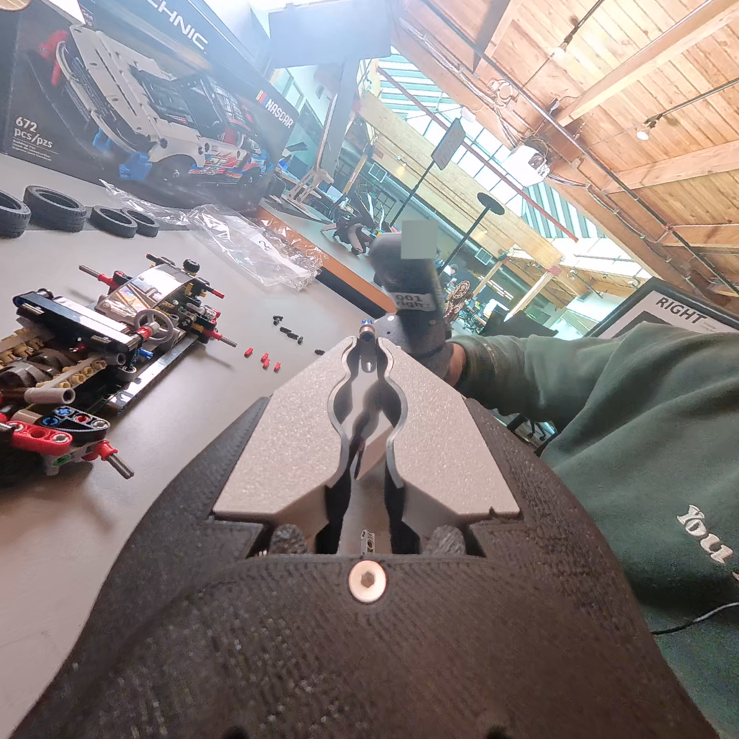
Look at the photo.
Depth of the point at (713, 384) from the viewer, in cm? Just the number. 28.4
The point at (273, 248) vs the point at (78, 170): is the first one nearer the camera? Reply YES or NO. NO
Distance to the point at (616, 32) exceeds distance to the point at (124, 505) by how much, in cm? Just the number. 261.9
